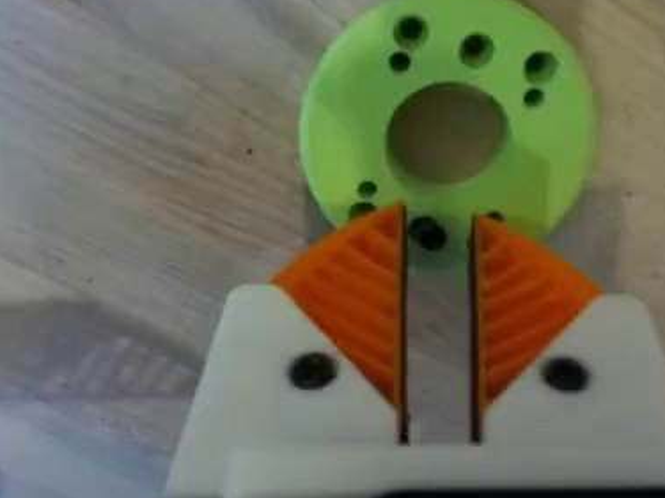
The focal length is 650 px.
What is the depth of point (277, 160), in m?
0.212
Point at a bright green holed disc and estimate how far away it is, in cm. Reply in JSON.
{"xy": [447, 34], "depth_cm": 19.8}
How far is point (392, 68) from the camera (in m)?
0.200
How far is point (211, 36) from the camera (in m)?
0.196
